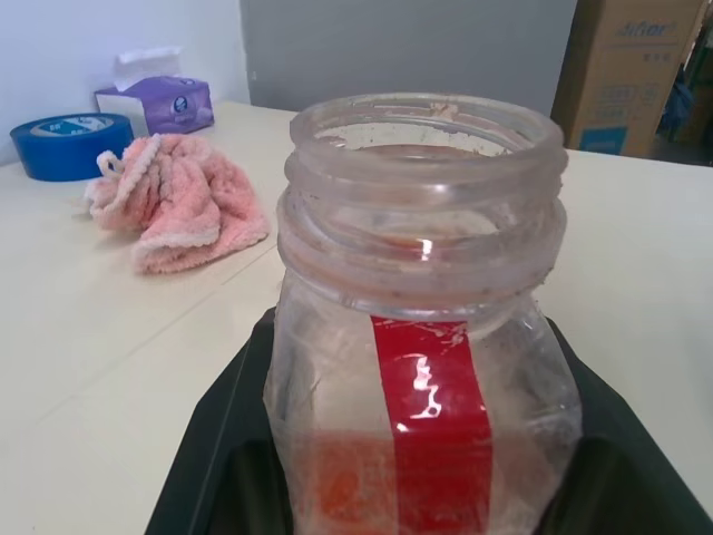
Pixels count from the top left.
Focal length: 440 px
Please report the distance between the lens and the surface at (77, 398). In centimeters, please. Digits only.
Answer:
22.9
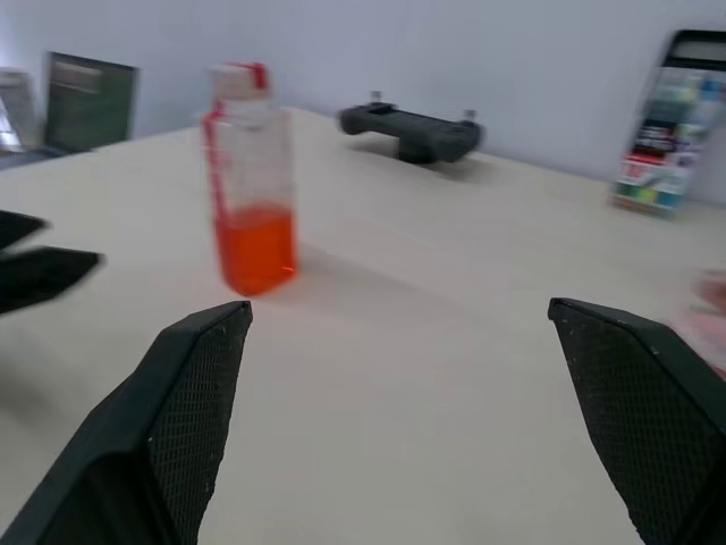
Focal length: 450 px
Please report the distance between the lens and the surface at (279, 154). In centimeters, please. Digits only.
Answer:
33.0
